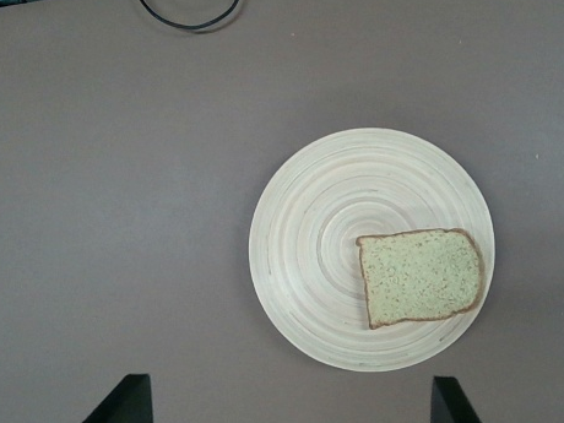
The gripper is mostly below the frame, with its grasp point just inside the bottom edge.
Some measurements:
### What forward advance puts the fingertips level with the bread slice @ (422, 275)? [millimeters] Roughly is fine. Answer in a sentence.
The along-axis distance from the fingertips to the bread slice @ (422, 275) works out to 419 mm.

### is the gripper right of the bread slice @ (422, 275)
no

